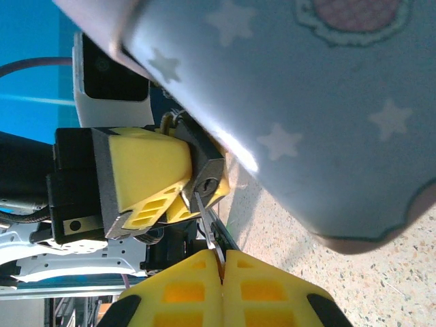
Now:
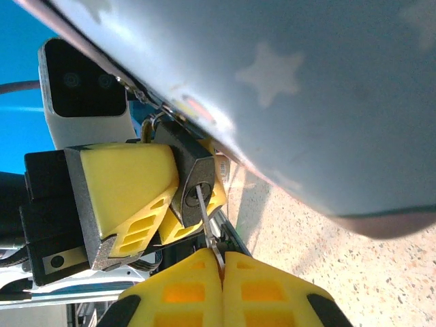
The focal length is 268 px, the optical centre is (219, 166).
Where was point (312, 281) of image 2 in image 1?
[301, 273]
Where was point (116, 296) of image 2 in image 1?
[102, 291]
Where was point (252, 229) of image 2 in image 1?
[243, 226]
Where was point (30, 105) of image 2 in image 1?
[26, 94]
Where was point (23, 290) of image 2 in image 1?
[10, 275]
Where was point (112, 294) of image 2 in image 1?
[97, 289]
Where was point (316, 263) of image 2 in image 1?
[305, 255]
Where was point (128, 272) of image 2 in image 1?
[118, 262]
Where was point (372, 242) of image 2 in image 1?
hidden
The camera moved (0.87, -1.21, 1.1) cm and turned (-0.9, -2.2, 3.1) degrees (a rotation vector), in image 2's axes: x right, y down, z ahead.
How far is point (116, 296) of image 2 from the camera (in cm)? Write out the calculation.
Match in image 1: (102, 291)
Lens distortion: small
Without the rotation = (102, 291) rotated by (0.9, 2.2, -3.1) degrees = (121, 290)
Parallax in y = 290 - 296 = -6 px, too small to triangulate
Estimated depth ≈ 72.3 cm
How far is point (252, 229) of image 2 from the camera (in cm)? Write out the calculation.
Match in image 1: (243, 226)
Lens distortion: small
Without the rotation = (243, 226) rotated by (0.9, 2.2, -3.1) degrees = (256, 220)
Parallax in y = 220 - 229 = -9 px, too small to triangulate
Estimated depth ≈ 42.1 cm
